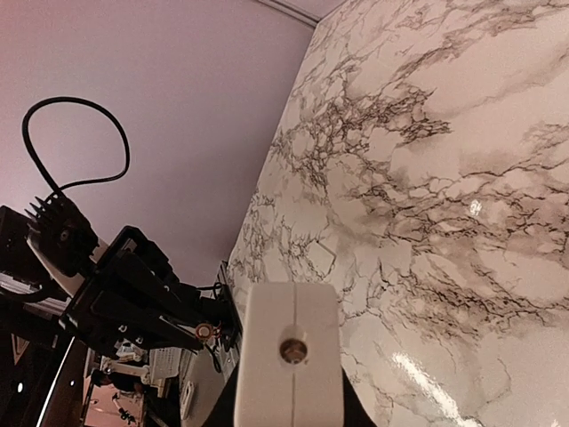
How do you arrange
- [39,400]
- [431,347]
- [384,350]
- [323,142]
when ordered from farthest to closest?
[39,400], [323,142], [384,350], [431,347]

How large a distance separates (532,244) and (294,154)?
0.46 metres

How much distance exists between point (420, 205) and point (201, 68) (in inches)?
26.38

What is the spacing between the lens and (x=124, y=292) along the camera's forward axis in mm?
206

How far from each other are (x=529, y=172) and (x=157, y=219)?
78.2cm

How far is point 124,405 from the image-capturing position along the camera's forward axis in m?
3.10

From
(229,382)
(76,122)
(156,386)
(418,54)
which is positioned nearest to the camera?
(229,382)

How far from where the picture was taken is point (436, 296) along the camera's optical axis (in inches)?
7.79

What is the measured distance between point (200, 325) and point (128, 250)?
3.72 inches

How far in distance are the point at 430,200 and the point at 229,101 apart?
2.077 ft

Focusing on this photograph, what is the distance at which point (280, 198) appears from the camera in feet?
1.85

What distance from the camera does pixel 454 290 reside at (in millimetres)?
185

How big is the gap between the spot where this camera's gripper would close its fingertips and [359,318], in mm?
197

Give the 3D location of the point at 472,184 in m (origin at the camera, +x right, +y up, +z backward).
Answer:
(0.144, 0.020, -0.195)

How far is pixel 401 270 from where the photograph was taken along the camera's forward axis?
24.1 centimetres

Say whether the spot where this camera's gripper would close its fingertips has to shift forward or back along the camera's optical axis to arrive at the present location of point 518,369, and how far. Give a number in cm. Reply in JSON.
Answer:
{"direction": "forward", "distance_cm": 2.6}

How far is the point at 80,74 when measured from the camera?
620 mm

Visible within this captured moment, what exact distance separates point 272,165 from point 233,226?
23.4cm

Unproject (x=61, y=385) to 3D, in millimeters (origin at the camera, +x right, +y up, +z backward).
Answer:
(-3476, -2803, -3525)

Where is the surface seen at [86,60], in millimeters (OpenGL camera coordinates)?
(-491, 386, -617)

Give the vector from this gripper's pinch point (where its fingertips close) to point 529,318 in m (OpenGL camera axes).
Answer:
(0.142, -0.010, -0.032)

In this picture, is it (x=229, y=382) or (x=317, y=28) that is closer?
(x=229, y=382)

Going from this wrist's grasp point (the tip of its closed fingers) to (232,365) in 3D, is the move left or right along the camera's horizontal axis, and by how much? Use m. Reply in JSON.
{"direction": "left", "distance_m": 0.088}

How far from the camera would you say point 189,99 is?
719 millimetres

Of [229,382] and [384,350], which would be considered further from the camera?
[384,350]

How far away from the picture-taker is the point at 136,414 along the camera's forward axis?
304.2 cm

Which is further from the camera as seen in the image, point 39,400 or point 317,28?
point 39,400
